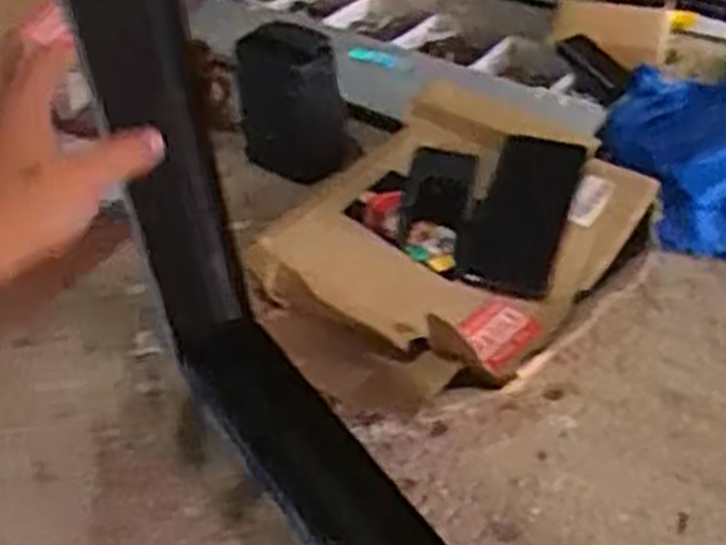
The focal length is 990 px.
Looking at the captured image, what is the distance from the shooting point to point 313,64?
41.06 inches

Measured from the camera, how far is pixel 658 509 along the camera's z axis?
0.69 metres

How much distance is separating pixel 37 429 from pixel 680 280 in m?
0.57

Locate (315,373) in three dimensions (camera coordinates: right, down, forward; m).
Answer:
(-0.039, 0.082, 0.801)

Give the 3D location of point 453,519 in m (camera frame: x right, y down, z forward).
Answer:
(0.064, 0.173, 0.691)

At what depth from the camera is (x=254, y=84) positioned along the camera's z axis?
3.532 ft

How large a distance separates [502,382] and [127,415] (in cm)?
29.5

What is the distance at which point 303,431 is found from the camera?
749 mm

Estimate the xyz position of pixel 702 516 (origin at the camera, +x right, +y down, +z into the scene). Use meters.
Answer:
(0.238, 0.171, 0.685)

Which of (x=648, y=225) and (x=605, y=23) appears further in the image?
(x=605, y=23)

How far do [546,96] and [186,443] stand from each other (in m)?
0.56

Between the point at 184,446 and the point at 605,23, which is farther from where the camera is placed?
the point at 605,23

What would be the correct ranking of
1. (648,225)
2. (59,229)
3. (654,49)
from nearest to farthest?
1. (59,229)
2. (648,225)
3. (654,49)

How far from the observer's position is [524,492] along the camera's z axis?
27.91 inches

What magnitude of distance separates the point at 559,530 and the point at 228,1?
907mm

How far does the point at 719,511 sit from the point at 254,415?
34.8cm

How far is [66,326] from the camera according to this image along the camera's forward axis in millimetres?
875

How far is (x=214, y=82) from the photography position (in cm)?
113.4

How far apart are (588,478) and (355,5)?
0.79 metres

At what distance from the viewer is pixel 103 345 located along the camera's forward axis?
849mm

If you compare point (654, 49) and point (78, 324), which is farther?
point (654, 49)

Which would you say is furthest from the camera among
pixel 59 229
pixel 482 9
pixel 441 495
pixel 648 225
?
pixel 482 9

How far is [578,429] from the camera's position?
0.75 metres
